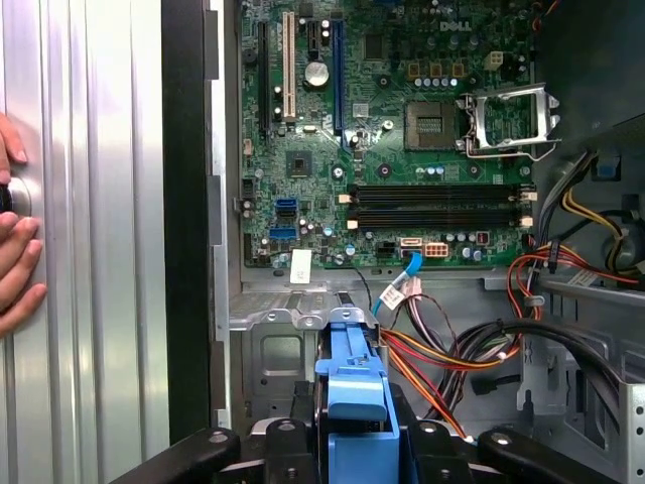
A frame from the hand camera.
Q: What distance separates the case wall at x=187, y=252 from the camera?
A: About 7.0 in
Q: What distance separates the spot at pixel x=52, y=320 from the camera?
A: About 13.8 in
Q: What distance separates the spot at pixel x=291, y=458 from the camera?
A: About 3.7 in
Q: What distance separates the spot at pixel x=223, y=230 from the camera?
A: About 7.2 in
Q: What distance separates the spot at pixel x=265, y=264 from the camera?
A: About 13.0 in
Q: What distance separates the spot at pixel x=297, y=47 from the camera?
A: About 12.9 in
